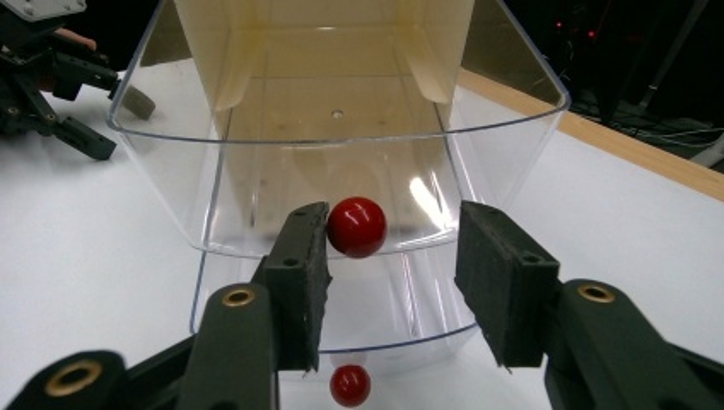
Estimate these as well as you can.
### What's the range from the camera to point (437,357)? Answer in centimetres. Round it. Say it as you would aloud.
Twenty centimetres

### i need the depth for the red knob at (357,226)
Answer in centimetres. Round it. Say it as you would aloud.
Ten centimetres

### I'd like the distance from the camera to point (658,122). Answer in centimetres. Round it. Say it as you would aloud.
One hundred eighty-two centimetres

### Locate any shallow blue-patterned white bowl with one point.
Can't see any shallow blue-patterned white bowl

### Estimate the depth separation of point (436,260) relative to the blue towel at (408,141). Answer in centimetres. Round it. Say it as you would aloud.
Not in frame

